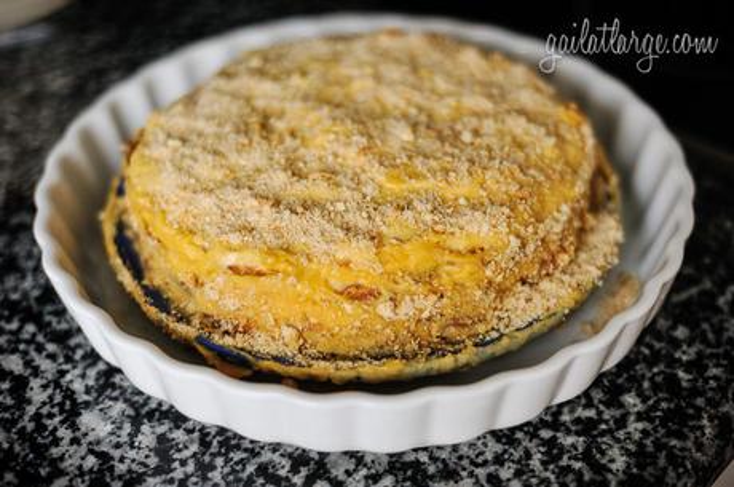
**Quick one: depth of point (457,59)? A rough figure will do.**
58 centimetres

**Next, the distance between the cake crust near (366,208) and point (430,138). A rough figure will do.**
5 centimetres

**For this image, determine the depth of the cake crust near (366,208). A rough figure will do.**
49 centimetres

